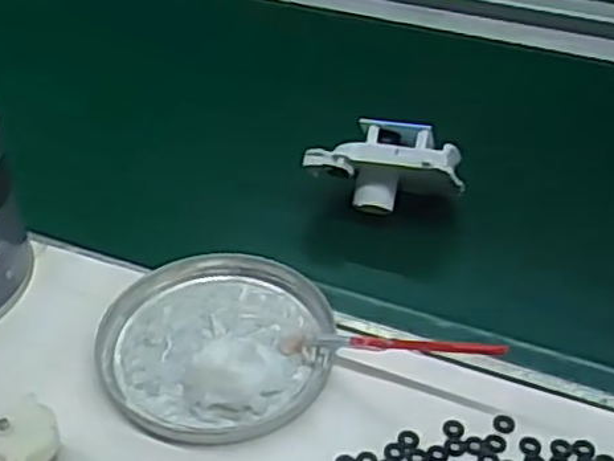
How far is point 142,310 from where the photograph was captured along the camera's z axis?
488 millimetres

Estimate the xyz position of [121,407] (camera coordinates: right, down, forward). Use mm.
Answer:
(-98, 93, 438)

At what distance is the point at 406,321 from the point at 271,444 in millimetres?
121

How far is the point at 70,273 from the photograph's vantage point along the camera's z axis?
19.94 inches

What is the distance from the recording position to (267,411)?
433 mm

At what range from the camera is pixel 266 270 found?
0.507m

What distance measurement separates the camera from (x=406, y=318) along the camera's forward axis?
49.7 centimetres

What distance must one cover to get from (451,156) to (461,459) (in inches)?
7.71

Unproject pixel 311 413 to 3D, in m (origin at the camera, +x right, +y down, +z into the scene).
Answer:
(0.002, 0.095, 0.434)

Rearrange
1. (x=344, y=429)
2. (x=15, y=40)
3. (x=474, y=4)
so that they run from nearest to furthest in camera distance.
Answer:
(x=344, y=429) → (x=474, y=4) → (x=15, y=40)

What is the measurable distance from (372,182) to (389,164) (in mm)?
25

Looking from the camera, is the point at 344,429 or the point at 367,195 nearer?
the point at 344,429

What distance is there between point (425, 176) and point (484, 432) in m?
0.192

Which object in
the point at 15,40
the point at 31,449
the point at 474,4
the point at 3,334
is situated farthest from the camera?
the point at 15,40

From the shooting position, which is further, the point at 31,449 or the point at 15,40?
the point at 15,40

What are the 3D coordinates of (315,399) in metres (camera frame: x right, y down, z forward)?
(0.005, 0.089, 0.441)

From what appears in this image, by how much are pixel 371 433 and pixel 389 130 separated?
0.212 m

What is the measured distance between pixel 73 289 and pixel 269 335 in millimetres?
122

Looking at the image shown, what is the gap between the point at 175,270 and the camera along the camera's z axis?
0.506 m

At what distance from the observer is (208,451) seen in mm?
420

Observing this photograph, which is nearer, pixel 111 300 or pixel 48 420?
pixel 48 420

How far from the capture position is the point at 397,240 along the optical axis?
0.594 m

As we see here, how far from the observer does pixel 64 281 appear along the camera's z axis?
1.648ft
